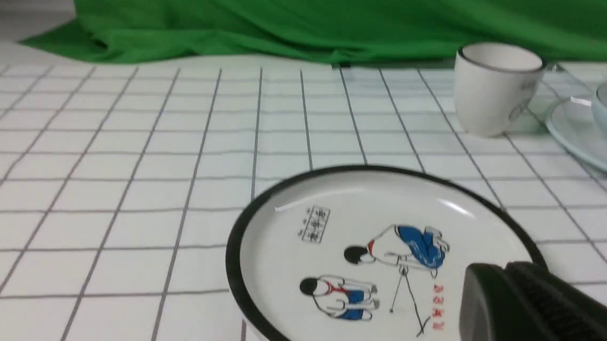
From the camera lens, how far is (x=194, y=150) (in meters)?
0.407

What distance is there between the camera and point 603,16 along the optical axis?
0.597 metres

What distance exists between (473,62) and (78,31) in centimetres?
47.2

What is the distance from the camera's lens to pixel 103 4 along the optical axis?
0.575 m

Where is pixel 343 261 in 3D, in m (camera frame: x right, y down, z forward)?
(0.025, 0.057, 0.298)

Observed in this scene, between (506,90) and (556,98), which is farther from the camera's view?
(556,98)

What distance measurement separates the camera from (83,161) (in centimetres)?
39.1

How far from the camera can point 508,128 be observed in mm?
440

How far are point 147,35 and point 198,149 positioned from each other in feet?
0.744

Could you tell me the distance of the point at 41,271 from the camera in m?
0.292

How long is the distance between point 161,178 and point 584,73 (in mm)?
510

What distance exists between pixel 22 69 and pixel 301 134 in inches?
12.87

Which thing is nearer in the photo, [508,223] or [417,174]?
[508,223]

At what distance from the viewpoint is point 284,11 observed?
1.907 feet

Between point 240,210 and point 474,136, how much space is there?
0.237m

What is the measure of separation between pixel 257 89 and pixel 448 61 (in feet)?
0.812

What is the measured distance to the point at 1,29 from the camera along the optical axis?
63.3 cm

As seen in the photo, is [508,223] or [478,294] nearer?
[478,294]

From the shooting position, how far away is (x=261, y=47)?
0.588m

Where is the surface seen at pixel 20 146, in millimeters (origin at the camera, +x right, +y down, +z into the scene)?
(-234, -20, 406)

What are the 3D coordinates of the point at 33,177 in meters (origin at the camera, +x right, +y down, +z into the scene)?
(-0.204, 0.005, 0.370)

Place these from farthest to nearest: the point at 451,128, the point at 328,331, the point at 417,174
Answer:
the point at 451,128, the point at 417,174, the point at 328,331

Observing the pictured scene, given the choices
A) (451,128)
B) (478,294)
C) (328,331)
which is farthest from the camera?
(451,128)
